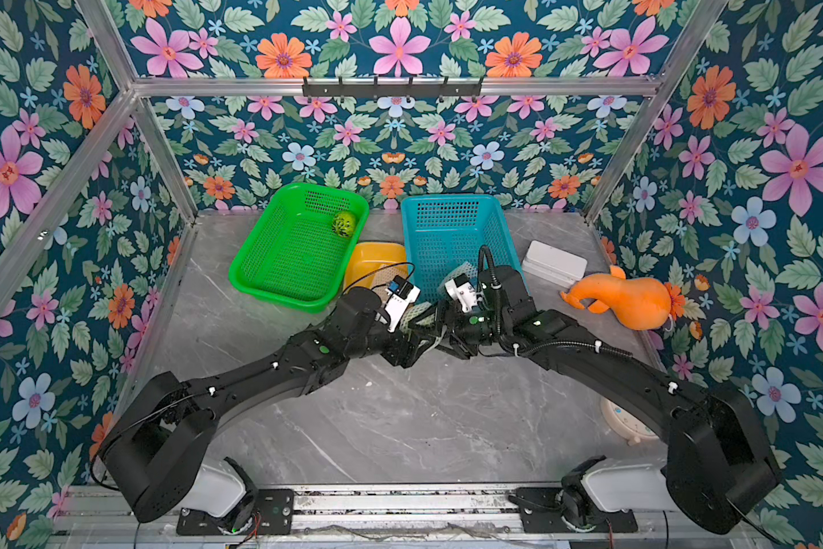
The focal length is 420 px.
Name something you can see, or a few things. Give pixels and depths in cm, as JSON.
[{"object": "dark speckled custard apple", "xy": [343, 224], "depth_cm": 111.1}, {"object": "orange toy duck", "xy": [634, 304], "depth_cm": 93.8}, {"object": "green plastic basket", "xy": [294, 257], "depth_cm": 111.7}]
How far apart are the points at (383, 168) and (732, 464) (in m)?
0.91
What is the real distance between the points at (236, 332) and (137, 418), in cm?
54.3
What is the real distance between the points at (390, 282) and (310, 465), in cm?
40.3
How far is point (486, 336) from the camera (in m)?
0.71
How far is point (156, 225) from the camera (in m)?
1.10
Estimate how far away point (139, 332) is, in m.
1.02
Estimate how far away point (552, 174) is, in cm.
116.8
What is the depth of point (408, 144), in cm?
109.3
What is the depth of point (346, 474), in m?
0.80
